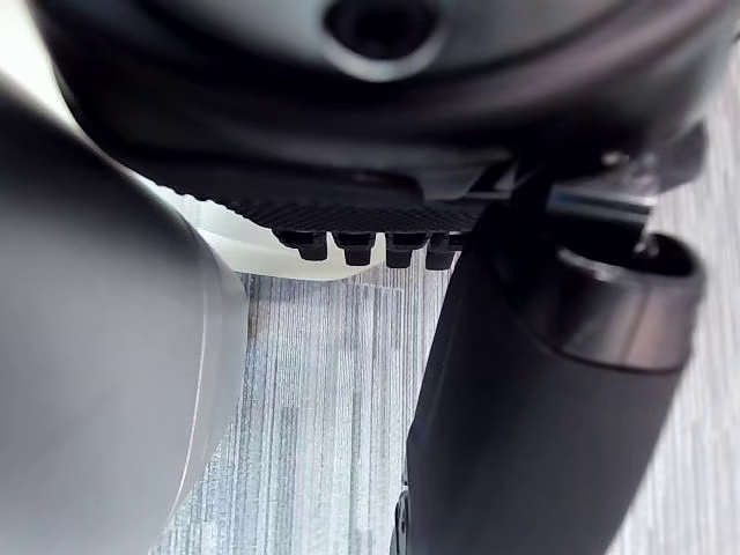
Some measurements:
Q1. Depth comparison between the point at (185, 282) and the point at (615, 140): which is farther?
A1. the point at (185, 282)

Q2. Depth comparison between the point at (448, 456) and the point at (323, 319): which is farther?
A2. the point at (323, 319)

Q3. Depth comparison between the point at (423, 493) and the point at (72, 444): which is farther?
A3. the point at (72, 444)

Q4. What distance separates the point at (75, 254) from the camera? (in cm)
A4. ~9.6 cm

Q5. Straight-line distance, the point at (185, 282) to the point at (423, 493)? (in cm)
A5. ~12.4 cm

